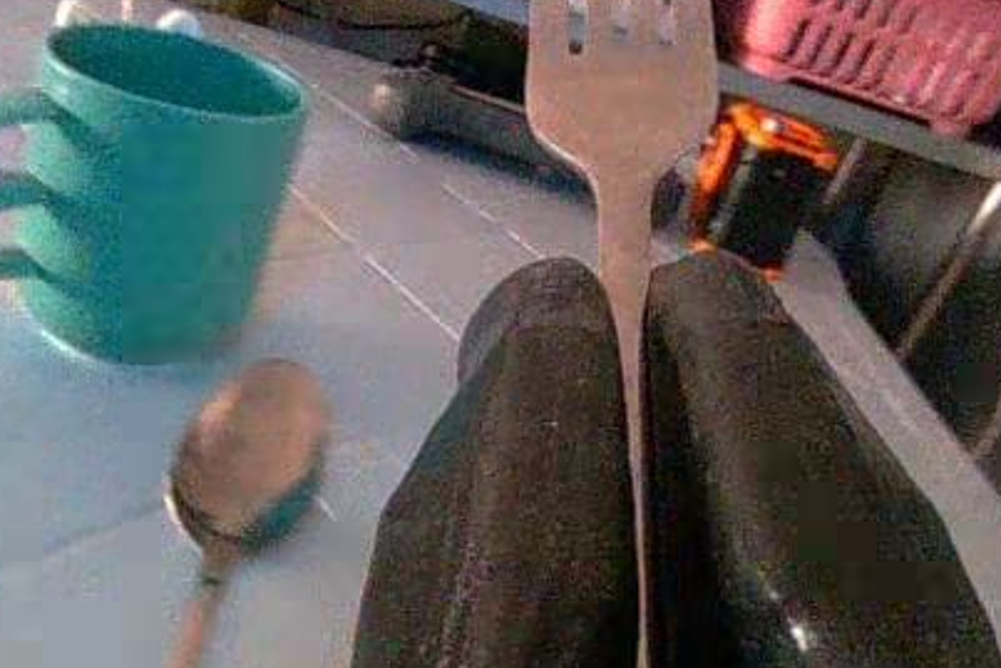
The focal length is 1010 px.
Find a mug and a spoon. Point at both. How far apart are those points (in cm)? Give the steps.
Mug: at (162, 132), depth ≈ 27.6 cm
Spoon: at (247, 473), depth ≈ 26.8 cm
Difference in the image plane ≈ 9.5 cm
Depth difference = 27.6 - 26.8 = 0.8 cm
Straight-line distance = √(difference in the image plane² + depth difference²) = √(9.5² + 0.8²) = 9.5 cm
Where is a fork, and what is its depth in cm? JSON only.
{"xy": [622, 105], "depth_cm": 12.1}
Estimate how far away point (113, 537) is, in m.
0.25
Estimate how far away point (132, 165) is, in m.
0.28
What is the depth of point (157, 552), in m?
0.25
